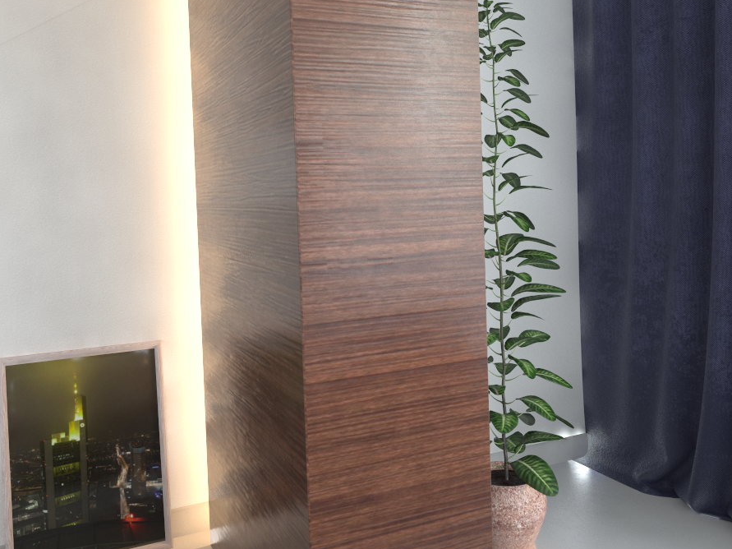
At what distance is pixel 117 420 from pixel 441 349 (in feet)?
4.39

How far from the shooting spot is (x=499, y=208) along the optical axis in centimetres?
294

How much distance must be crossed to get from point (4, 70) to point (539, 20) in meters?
2.02

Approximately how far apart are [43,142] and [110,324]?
633mm

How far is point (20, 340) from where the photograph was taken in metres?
2.37

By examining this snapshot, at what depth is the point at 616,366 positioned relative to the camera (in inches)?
118

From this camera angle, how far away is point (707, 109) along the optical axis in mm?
2488

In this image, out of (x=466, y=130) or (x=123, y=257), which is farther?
(x=123, y=257)

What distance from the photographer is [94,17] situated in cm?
237

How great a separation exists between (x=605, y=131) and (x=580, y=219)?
401 millimetres

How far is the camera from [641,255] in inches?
109

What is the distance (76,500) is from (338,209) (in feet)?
5.04

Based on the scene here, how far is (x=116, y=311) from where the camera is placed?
249 cm

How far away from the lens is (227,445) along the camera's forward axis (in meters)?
2.24

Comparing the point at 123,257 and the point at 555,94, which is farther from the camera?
the point at 555,94

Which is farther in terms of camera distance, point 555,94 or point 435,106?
point 555,94

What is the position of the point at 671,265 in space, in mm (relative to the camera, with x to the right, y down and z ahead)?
(1125, -32, 2643)

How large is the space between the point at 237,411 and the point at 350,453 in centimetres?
60

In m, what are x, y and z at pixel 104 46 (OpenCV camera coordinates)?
(-0.87, -0.76, 2.39)

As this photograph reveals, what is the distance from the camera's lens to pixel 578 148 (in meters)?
3.06

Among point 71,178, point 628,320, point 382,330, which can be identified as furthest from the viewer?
point 628,320

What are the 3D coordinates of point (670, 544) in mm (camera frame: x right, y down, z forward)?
(999, 881, 2422)

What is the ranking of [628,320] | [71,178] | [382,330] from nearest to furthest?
[382,330], [71,178], [628,320]
